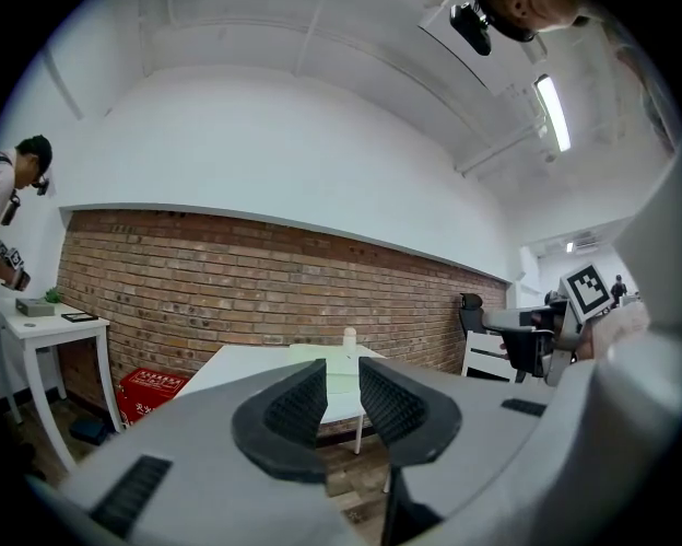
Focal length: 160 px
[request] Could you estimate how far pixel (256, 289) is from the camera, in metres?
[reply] 0.825 metres or so.
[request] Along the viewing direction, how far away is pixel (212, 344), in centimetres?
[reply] It's 68.7 centimetres away.
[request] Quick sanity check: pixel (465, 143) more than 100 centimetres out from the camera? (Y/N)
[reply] Y
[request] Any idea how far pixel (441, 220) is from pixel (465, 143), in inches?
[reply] Best guess: 59.3 inches.
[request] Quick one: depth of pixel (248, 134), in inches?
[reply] The depth is 30.3 inches.
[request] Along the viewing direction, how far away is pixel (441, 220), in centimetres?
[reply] The depth is 133.2 centimetres.
